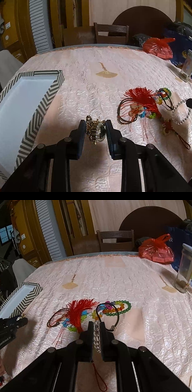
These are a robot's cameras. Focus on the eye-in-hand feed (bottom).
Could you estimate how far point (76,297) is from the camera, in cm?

28.8 cm

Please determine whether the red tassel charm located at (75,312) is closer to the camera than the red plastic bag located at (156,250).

Yes

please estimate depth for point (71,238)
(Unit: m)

0.979 m

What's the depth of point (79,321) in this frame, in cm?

20.1 cm

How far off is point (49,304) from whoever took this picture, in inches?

11.1 in

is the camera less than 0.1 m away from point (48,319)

No

